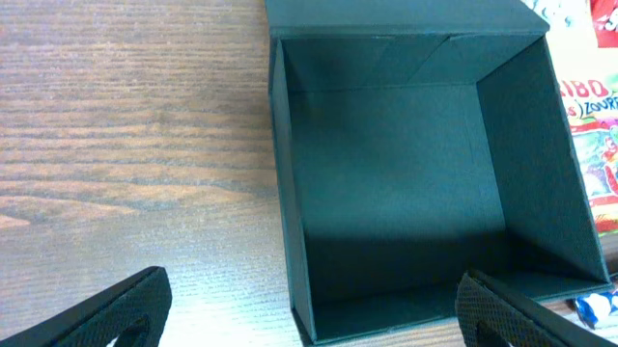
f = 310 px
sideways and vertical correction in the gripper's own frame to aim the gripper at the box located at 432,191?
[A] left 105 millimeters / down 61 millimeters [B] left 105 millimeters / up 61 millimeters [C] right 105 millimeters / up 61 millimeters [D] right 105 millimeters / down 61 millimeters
D
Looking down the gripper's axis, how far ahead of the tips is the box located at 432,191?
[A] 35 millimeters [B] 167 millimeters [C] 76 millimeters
B
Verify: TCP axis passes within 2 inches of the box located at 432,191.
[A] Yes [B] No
B
